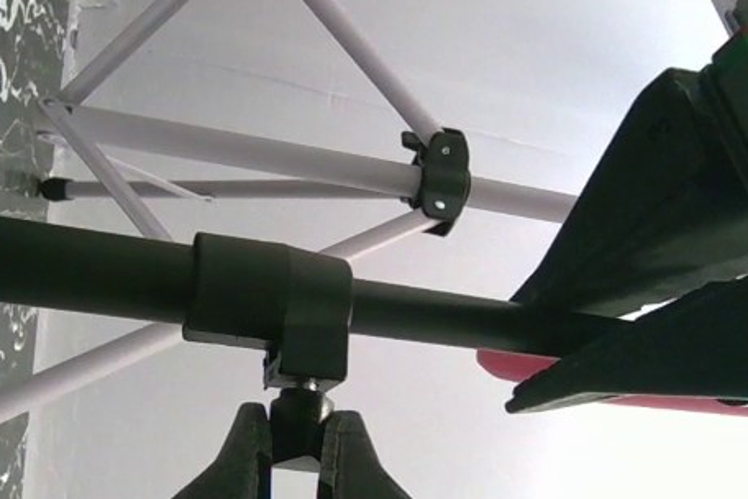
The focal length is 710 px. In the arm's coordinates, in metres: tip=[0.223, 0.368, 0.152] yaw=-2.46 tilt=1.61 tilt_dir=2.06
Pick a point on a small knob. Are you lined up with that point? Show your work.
Small knob: pixel (297, 407)
Going straight down, the gripper lands: left of the image
Offset right in the image ≈ 0.013 m
Offset up in the image ≈ 0.003 m
Image right, in the arm's axes = (cos(yaw), sin(yaw)) = (cos(-2.46), sin(-2.46)) = (-0.777, -0.630)
Image up, in the arm's axes = (-sin(yaw), cos(yaw)) = (0.630, -0.777)
Move = offset right × image right + offset up × image up = 0.013 × (-0.777, -0.630) + 0.003 × (0.630, -0.777) = (-0.008, -0.011) m
Target = tip + move = (0.223, 0.368) + (-0.008, -0.011) = (0.215, 0.357) m
Distance to move = √((-0.008)² + (-0.011)²) = 0.014 m
Lined up (within 0.02 m)? 0.014 < 0.02, so yes
